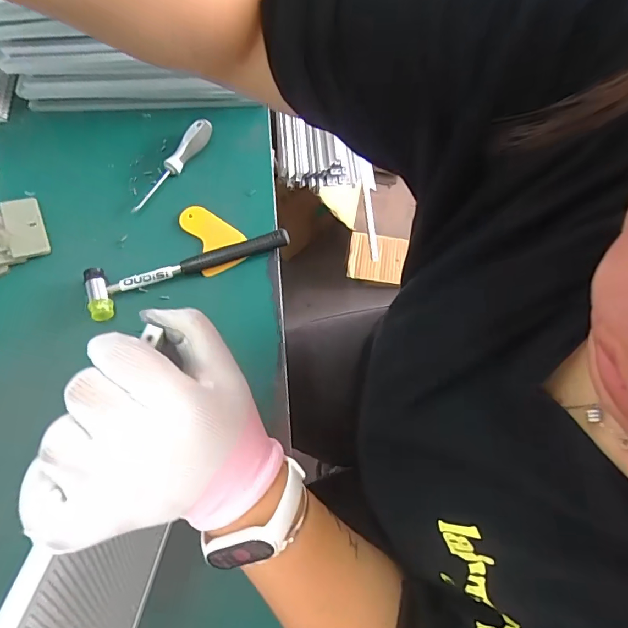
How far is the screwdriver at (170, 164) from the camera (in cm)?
58.4
